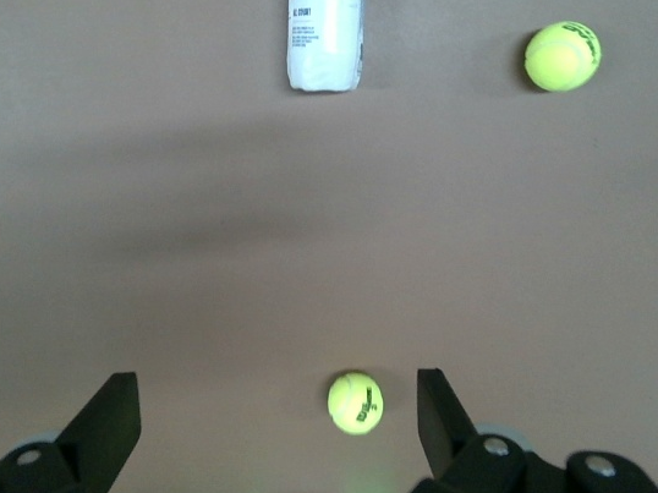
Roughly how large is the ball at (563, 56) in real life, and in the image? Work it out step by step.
Actual size ≈ 6.5 cm
Endpoints: (548, 26), (578, 86)
Apparent size = √((578 − 548)² + (86 − 26)²) = 67 px
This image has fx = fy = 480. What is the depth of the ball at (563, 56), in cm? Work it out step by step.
Depth = focal length × actual size ÷ apparent size = 480 × 6.5 ÷ 67 = 46.6 cm
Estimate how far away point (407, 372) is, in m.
0.606
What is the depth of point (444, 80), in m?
0.505
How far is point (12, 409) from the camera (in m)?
0.626
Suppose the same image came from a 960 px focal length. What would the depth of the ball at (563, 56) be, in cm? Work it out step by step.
Depth = focal length × actual size ÷ apparent size = 960 × 6.5 ÷ 67 = 93.1 cm
